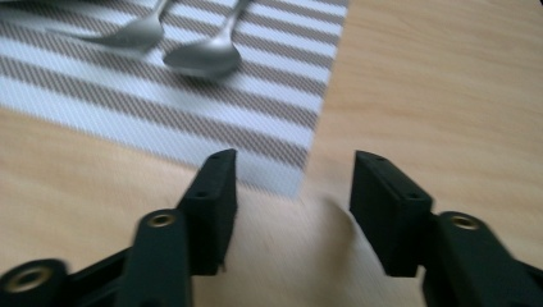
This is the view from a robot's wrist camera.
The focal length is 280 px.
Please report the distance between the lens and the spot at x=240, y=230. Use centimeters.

10.6

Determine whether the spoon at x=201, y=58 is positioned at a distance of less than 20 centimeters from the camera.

yes

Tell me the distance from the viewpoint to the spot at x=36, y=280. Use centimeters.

5.0

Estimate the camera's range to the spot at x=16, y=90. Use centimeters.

12.9

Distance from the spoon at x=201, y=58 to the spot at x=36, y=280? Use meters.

0.123

